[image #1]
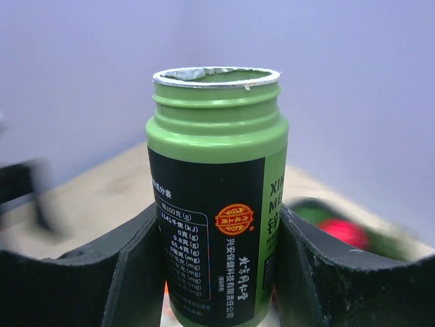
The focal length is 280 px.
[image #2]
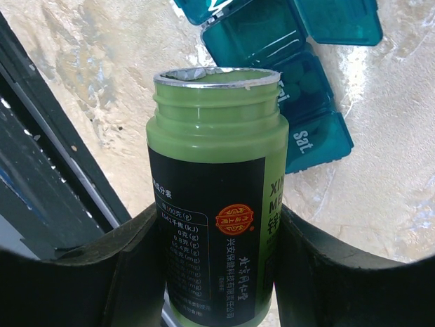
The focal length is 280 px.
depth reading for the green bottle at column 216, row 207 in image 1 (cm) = 8.7
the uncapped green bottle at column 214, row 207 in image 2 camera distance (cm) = 8.8
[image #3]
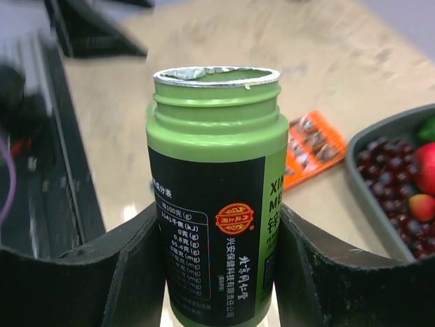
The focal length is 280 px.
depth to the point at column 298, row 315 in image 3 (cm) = 8.8
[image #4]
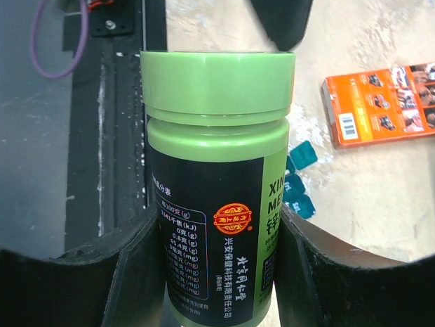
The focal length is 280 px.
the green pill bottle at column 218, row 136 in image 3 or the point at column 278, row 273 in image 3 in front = green pill bottle at column 218, row 136 in image 3
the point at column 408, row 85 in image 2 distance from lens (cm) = 13.0
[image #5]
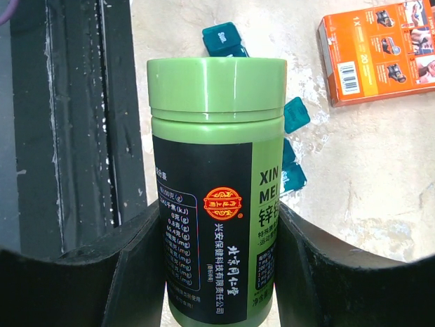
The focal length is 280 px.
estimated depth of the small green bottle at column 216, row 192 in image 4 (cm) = 8.2
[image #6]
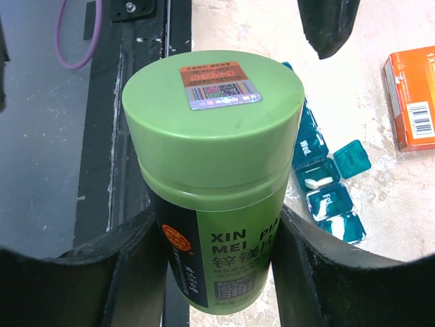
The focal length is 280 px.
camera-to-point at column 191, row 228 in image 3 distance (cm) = 8.9
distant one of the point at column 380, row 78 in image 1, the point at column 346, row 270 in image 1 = point at column 380, row 78 in image 1
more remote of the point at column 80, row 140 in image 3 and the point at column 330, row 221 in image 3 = point at column 80, row 140 in image 3
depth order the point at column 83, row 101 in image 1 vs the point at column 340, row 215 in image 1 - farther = point at column 83, row 101 in image 1
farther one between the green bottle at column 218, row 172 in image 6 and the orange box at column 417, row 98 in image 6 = orange box
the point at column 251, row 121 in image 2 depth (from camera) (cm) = 8.1
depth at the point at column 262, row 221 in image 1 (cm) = 9.4
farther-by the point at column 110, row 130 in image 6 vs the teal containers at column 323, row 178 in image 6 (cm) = 8.5
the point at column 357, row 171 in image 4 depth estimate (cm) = 37.0
